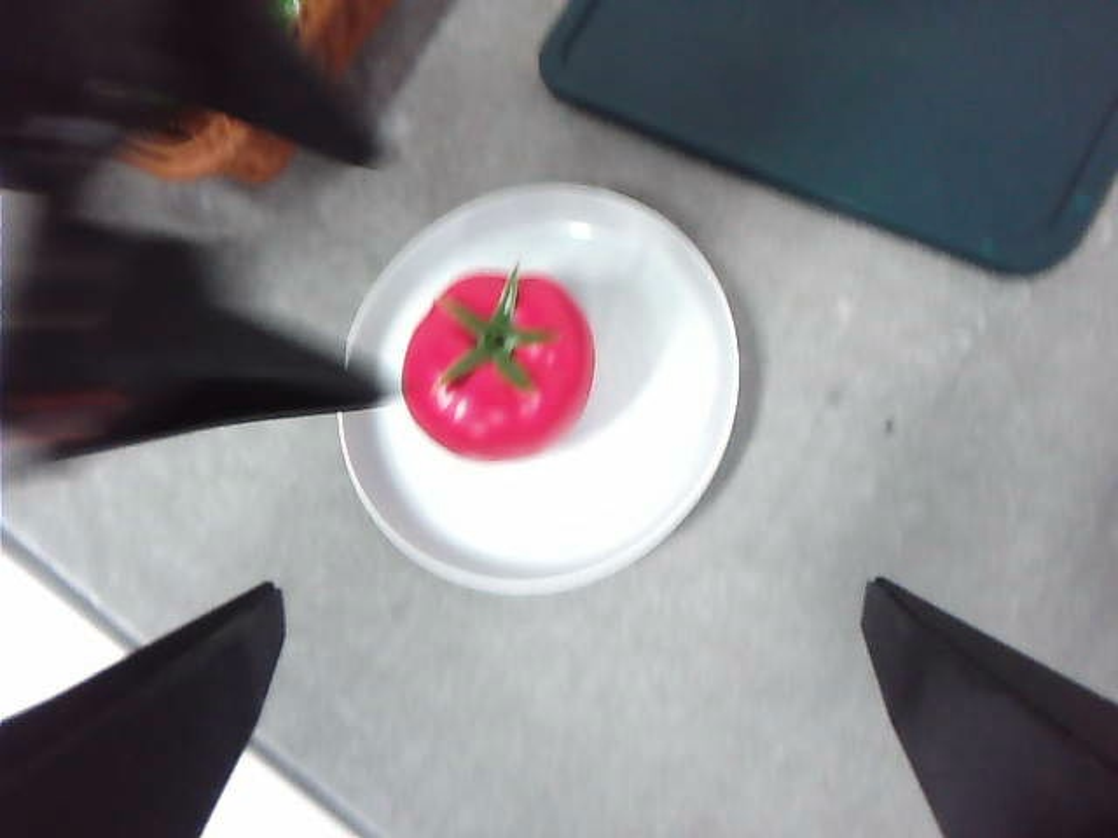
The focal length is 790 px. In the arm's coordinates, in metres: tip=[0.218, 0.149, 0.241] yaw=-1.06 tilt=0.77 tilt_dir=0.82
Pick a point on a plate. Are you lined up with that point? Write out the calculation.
Plate: pixel (556, 519)
Spot straight below the gripper: (720, 668)
Offset right in the image ≈ -0.067 m
Offset up in the image ≈ 0.063 m
Image right, in the arm's axes = (cos(yaw), sin(yaw)) = (cos(-1.06), sin(-1.06)) = (0.489, -0.872)
Image up, in the arm's axes = (-sin(yaw), cos(yaw)) = (0.872, 0.489)
Move = offset right × image right + offset up × image up = -0.067 × (0.489, -0.872) + 0.063 × (0.872, 0.489) = (0.022, 0.089) m
Goal = tip + move = (0.218, 0.149) + (0.022, 0.089) = (0.240, 0.238) m
Length of the move = √(0.022² + 0.089²) = 0.092 m
Lined up (within 0.02 m)? 0.092 ≥ 0.02, so no
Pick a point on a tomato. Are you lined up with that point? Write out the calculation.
Tomato: pixel (498, 362)
Spot straight below the gripper: (720, 668)
Offset right in the image ≈ -0.075 m
Offset up in the image ≈ 0.114 m
Image right, in the arm's axes = (cos(yaw), sin(yaw)) = (cos(-1.06), sin(-1.06)) = (0.489, -0.872)
Image up, in the arm's axes = (-sin(yaw), cos(yaw)) = (0.872, 0.489)
Move = offset right × image right + offset up × image up = -0.075 × (0.489, -0.872) + 0.114 × (0.872, 0.489) = (0.063, 0.121) m
Goal = tip + move = (0.218, 0.149) + (0.063, 0.121) = (0.281, 0.270) m
Length of the move = √(0.063² + 0.121²) = 0.136 m
Lined up (within 0.02 m)? 0.136 ≥ 0.02, so no
